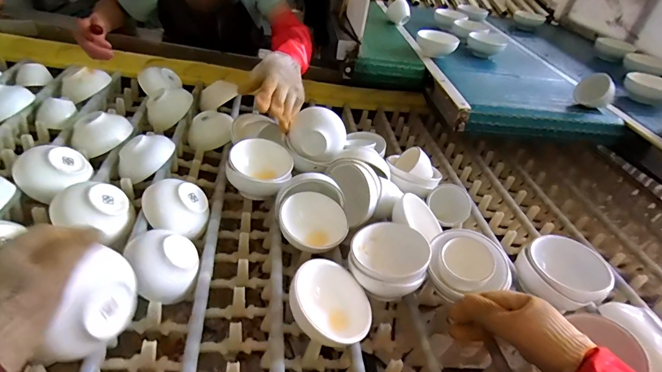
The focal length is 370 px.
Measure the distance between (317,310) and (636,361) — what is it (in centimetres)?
38.5

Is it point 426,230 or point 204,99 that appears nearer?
point 426,230

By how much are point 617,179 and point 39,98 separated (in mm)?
1393

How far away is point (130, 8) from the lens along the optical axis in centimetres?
99.6

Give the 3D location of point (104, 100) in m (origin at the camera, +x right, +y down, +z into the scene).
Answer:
(-0.519, -0.195, 0.854)

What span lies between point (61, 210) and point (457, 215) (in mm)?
650

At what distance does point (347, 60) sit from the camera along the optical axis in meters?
0.956

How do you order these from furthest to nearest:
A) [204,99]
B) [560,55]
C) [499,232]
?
[560,55] → [204,99] → [499,232]

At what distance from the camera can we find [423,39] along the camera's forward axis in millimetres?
1027

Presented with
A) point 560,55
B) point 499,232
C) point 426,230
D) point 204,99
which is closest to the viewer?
point 426,230

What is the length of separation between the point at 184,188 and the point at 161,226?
0.072 m

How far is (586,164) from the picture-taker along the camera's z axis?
3.348 feet

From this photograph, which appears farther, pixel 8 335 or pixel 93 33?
pixel 93 33

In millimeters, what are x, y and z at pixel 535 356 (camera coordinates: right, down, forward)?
(243, 203, 444)

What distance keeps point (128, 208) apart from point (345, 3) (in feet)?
2.753

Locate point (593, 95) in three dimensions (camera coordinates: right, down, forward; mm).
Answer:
(596, -206, 847)

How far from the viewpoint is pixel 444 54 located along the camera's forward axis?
3.377ft

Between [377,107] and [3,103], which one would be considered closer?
[3,103]

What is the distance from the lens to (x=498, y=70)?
1025 millimetres

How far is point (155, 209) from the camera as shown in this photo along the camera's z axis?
584 mm

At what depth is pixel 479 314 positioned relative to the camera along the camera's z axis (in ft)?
1.601

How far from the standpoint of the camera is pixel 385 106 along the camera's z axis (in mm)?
1110

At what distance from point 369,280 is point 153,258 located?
298 mm
